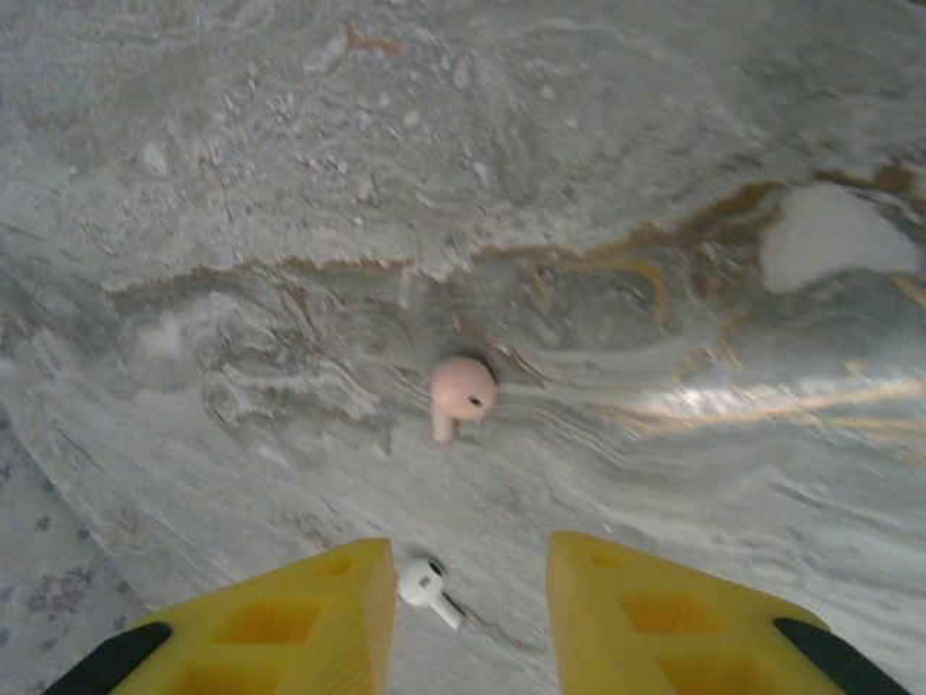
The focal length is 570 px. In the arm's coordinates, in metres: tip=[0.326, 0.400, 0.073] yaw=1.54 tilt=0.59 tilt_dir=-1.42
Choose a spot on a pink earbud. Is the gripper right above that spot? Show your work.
Pink earbud: at (463, 393)
Spot straight below the gripper: (594, 398)
Error right in the picture ≈ -0.029 m
Error up in the picture ≈ -0.003 m
Picture right, in the arm's axes = (cos(yaw), sin(yaw)) = (cos(1.54), sin(1.54)) = (0.031, 1.000)
Picture up, in the arm's axes = (-sin(yaw), cos(yaw)) = (-1.000, 0.031)
Move = error right × picture right + error up × picture up = -0.029 × (0.031, 1.000) + (-0.003) × (-1.000, 0.031) = (0.002, -0.029) m
Goal = tip + move = (0.326, 0.400) + (0.002, -0.029) = (0.328, 0.371) m
Length of the move = √(0.002² + (-0.029)²) = 0.029 m
Lined up (within 0.02 m)? 0.029 ≥ 0.02, so no
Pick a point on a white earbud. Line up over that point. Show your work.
White earbud: at (424, 585)
Spot straight below the gripper: (594, 398)
Error right in the picture ≈ -0.050 m
Error up in the picture ≈ -0.097 m
Picture right, in the arm's axes = (cos(yaw), sin(yaw)) = (cos(1.54), sin(1.54)) = (0.031, 1.000)
Picture up, in the arm's axes = (-sin(yaw), cos(yaw)) = (-1.000, 0.031)
Move = error right × picture right + error up × picture up = -0.050 × (0.031, 1.000) + (-0.097) × (-1.000, 0.031) = (0.095, -0.053) m
Goal = tip + move = (0.326, 0.400) + (0.095, -0.053) = (0.421, 0.347) m
Length of the move = √(0.095² + (-0.053)²) = 0.109 m
Lined up before the move (within 0.02 m)? 0.109 ≥ 0.02, so no
